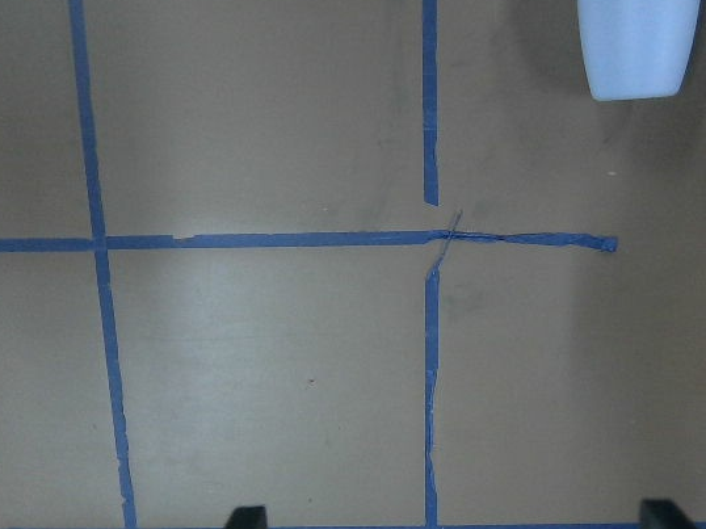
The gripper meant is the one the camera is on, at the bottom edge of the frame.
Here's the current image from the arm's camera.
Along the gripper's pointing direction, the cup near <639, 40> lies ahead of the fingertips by 22.4 cm.
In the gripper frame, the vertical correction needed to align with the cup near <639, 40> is 18.9 cm up.
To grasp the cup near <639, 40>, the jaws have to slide right.
